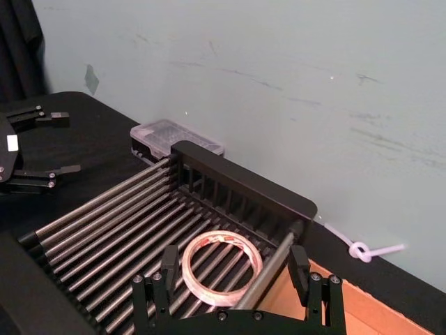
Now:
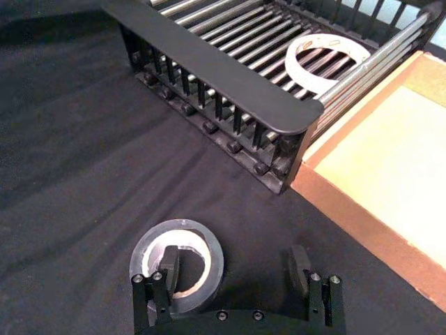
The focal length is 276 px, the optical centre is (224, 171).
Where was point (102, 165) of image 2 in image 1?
out of view
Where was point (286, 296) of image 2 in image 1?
out of view
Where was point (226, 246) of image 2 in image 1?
out of view
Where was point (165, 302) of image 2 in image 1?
on the gripper
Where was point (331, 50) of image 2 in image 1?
[228, 243]
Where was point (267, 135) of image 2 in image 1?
out of view
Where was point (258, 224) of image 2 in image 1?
out of view
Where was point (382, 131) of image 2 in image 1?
out of view
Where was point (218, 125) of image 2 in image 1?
out of view
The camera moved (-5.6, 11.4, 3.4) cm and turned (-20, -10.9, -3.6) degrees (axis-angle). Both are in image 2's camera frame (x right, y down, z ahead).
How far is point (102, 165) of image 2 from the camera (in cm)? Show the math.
In image 1: out of view, so can't triangulate
Estimated depth: about 24.4 cm
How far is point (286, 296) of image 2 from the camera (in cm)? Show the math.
In image 1: out of view, so can't triangulate
Estimated depth: about 18.5 cm
